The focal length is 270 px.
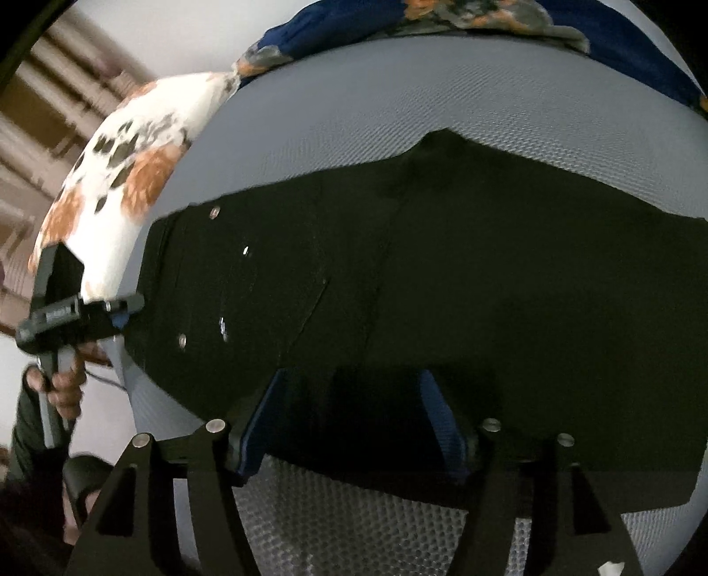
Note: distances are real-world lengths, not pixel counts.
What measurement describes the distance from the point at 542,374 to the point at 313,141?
274 millimetres

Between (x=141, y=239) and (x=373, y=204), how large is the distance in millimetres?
418

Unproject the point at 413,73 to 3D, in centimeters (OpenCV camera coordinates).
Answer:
(7.0, -26.3, 22.9)

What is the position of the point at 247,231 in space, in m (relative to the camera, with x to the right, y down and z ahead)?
(-0.083, -0.053, 0.197)

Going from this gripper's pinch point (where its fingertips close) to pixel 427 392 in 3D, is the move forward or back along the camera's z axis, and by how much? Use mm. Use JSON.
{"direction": "back", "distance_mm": 22}

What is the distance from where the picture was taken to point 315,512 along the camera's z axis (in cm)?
13.2

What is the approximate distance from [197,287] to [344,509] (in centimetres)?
19.9

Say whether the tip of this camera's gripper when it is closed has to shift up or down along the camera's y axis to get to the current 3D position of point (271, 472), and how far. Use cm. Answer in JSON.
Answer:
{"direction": "down", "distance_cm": 7.9}

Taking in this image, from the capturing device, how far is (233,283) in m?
0.19

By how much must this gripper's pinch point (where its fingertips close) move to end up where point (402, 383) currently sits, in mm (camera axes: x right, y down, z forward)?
(25, 7, 8)

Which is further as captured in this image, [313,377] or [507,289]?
[313,377]

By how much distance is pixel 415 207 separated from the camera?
6.58 inches

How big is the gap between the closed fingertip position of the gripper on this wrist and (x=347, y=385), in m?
0.02

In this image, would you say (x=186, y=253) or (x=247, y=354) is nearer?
(x=247, y=354)

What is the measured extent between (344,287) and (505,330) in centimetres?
9.7

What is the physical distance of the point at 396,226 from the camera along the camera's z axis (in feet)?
0.55

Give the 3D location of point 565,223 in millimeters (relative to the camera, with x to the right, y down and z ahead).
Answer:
(133, -48, 127)

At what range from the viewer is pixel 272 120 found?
0.965ft

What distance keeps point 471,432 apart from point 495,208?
0.13 meters

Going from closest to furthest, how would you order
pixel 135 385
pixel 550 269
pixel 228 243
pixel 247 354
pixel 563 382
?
1. pixel 563 382
2. pixel 550 269
3. pixel 247 354
4. pixel 228 243
5. pixel 135 385

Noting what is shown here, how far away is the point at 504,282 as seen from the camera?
13.4cm

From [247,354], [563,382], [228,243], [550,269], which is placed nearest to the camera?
[563,382]

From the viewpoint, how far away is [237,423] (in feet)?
0.25

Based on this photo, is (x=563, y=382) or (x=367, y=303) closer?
(x=563, y=382)

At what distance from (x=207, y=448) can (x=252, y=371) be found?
113 millimetres

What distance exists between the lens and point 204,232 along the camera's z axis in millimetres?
209

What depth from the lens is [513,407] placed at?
0.367 feet
